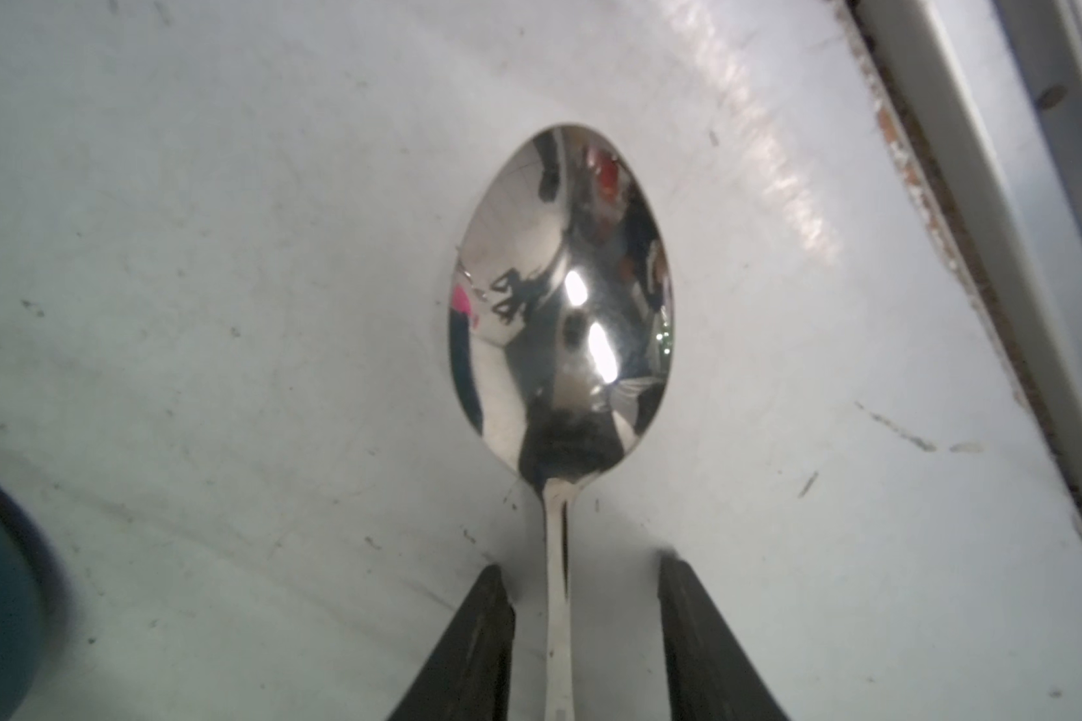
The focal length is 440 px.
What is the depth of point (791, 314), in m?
0.08
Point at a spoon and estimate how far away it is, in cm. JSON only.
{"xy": [560, 293], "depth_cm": 7.6}
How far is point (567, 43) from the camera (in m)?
0.07
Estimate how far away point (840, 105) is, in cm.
7.1
